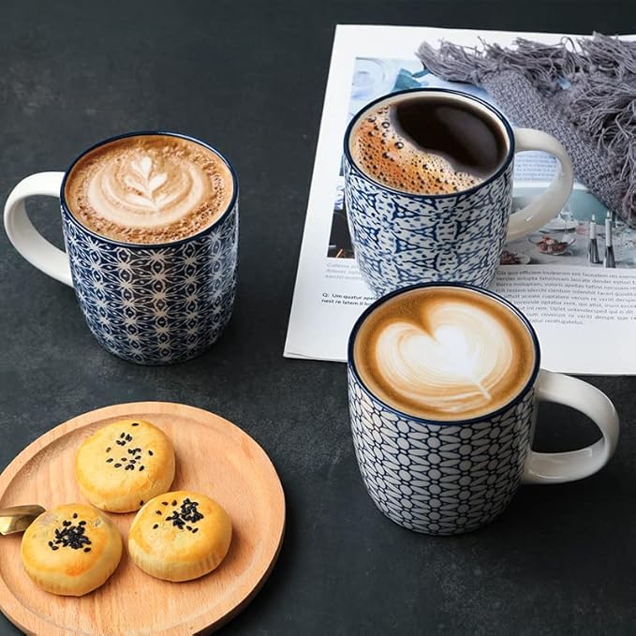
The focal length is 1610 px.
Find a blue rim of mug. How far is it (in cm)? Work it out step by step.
Location: (457, 287)
Opposite edges: (348, 341), (538, 365)
Size in the image = sqrt((538 - 348)^2 + (365 - 341)^2) = 192 px
Actual size: about 8.7 cm
Distance from the camera = focal length * actual size / size in the image = 1610 * 8.7 / 192 = 73.0 cm
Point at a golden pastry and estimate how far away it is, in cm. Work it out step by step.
Location: (180, 536)
Opposite edges: (128, 548), (230, 524)
Size in the image = sqrt((230 - 128)^2 + (548 - 524)^2) = 105 px
Actual size: about 4.9 cm
Distance from the camera = focal length * actual size / size in the image = 1610 * 4.9 / 105 = 75.1 cm
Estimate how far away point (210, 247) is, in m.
0.818
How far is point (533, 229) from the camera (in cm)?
92.4
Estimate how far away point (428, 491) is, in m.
0.754
